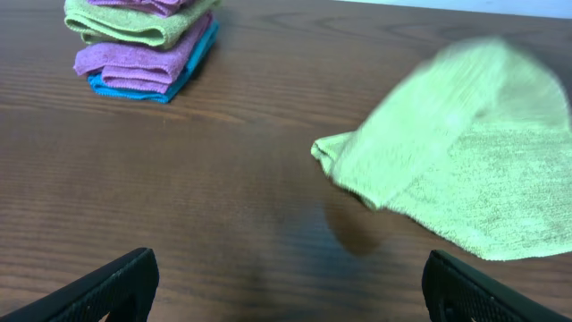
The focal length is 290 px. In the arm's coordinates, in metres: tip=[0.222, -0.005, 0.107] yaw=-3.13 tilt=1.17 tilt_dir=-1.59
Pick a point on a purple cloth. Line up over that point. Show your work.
Purple cloth: at (138, 67)
Where the gripper would land: below the picture
Error right in the picture: about -0.152 m
Error up in the picture: about 0.234 m
Picture right, in the arm's axes = (cos(yaw), sin(yaw)) = (cos(-3.13), sin(-3.13)) = (-1.000, -0.012)
Picture up, in the arm's axes = (-sin(yaw), cos(yaw)) = (0.012, -1.000)
Move = error right * picture right + error up * picture up = -0.152 * (-1.000, -0.012) + 0.234 * (0.012, -1.000) = (0.155, -0.232) m
Target = tip + move = (0.222, -0.005) + (0.155, -0.232) = (0.377, -0.237) m
Length of the move = sqrt(0.155^2 + (-0.232)^2) = 0.279 m
Lined up to begin with (within 0.02 m)? 0.279 >= 0.02, so no
